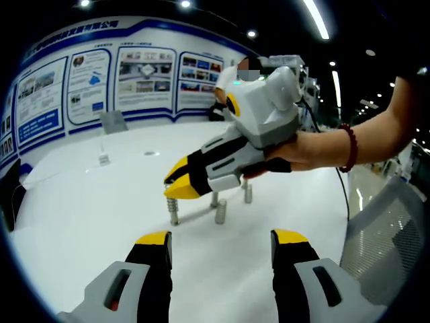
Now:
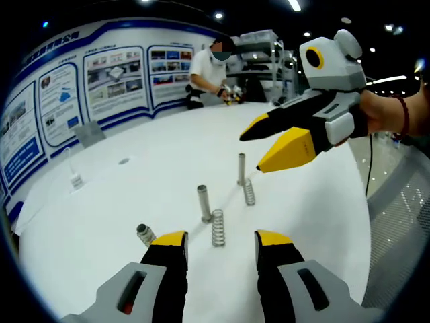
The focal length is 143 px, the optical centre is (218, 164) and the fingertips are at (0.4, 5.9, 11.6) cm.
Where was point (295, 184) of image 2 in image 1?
[286, 194]
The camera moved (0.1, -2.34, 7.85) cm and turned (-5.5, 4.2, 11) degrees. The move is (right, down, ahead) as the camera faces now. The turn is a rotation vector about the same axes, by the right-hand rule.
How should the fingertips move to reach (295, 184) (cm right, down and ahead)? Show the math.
Match in image 1: (286, 194)
Lens distortion: large, but it mostly cancels out here
Corrected for the turn = (286, 194) rotated by (5.5, -4.2, -11) degrees = (276, 167)
Parallax in x = 276 - 295 = -19 px
Pixels from centre = 276 - 218 = 58 px
Depth = (focal length · move right - pixels from centre · move ahead) / parallax = (143 · 0.1 - 58 · 7.85) / (-19) = (14.3 - 455.3) / (-19) = -441 / (-19) = 23.2 cm
Right of the camera ≈ 14.0 cm
Down from the camera ≈ 3.6 cm
From the fingertips = (right, down, depth) - fingertips = (14.0, 3.6, 23.2) - (0.4, 5.9, 11.6) = (13.6, -2.3, 11.6) cm
Between the fingers? no
